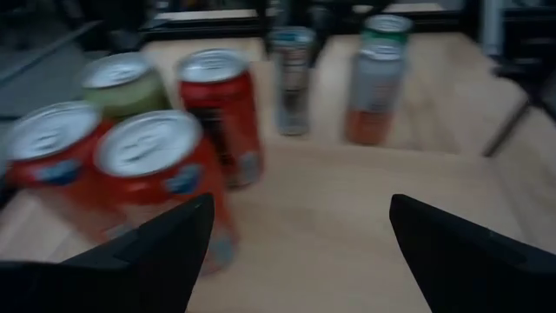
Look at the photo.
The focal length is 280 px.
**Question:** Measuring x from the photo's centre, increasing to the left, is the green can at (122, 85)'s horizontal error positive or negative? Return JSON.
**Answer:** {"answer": "positive"}

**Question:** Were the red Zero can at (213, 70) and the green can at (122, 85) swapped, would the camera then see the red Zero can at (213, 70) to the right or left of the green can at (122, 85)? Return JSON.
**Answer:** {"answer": "left"}

